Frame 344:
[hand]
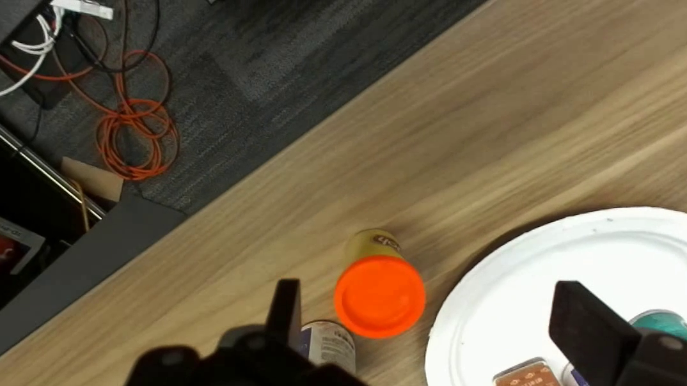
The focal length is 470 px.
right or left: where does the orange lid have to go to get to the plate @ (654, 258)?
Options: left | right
right
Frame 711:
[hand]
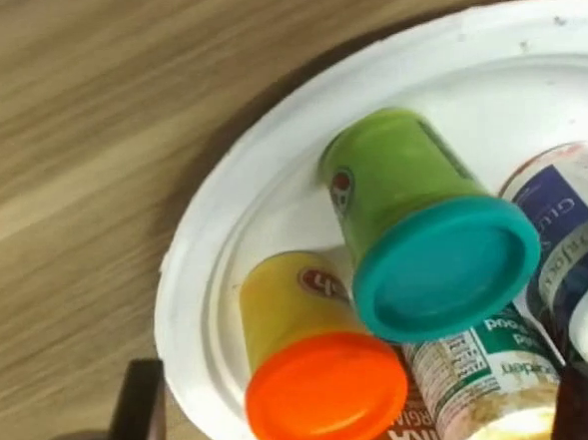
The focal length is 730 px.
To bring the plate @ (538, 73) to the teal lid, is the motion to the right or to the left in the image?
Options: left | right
left
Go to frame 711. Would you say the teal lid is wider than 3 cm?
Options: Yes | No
Yes
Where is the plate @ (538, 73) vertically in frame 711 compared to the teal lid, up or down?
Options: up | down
up
